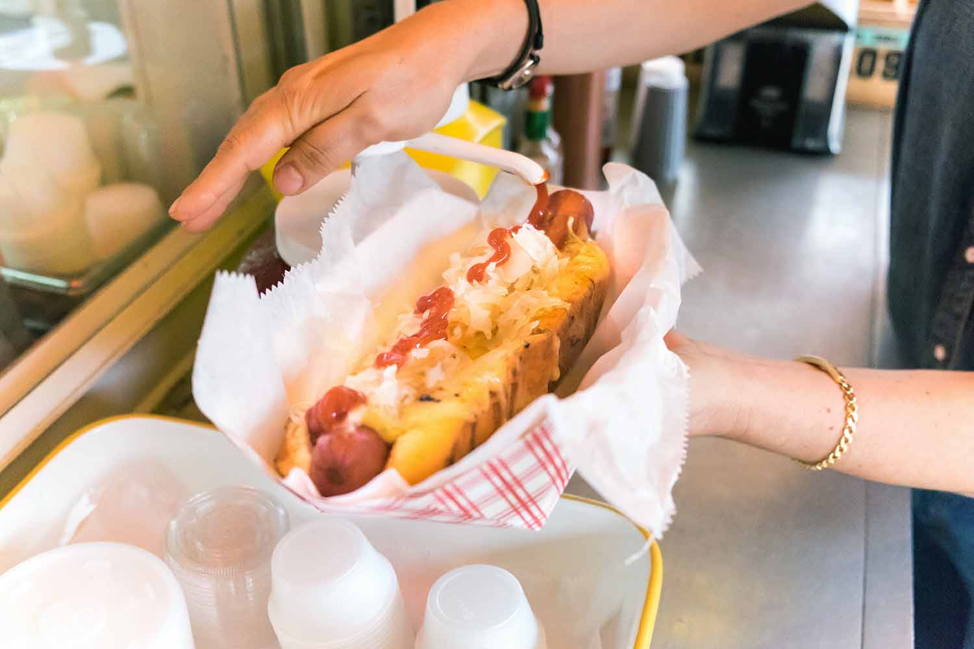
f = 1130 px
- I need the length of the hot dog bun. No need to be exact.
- Looks like 0.16 m.
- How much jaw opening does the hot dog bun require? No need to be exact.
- I'd put it at 0.07 m.
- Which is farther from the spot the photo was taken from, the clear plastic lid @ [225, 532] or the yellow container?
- The yellow container is further.
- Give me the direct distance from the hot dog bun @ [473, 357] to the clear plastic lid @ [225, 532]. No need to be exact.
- ~0.13 m
